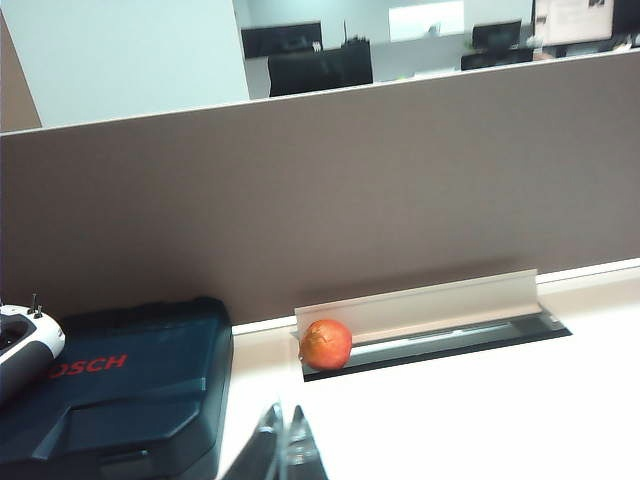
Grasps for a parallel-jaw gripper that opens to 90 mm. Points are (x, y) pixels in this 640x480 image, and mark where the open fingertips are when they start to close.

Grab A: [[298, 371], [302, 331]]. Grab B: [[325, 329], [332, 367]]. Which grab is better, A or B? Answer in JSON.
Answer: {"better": "B", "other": "slips"}

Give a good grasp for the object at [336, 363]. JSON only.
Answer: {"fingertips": [[295, 346], [356, 340]]}

